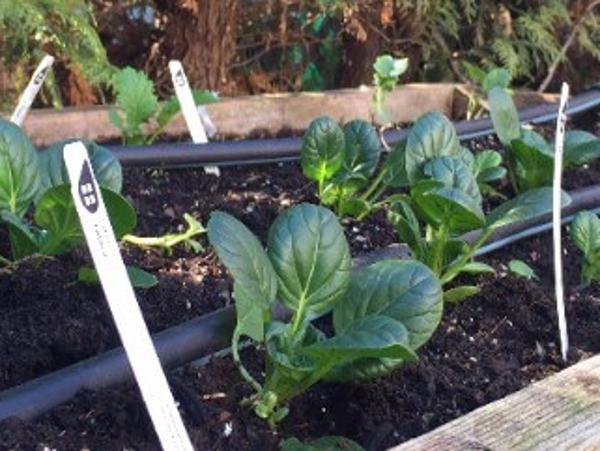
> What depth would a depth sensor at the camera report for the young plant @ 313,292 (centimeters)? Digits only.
96.0
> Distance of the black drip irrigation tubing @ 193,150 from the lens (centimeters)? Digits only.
140.4
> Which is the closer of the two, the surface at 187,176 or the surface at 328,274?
surface at 328,274
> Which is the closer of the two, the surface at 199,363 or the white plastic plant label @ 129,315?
white plastic plant label @ 129,315
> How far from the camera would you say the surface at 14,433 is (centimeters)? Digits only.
89.3
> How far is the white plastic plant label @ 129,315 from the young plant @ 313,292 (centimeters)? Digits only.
13.6
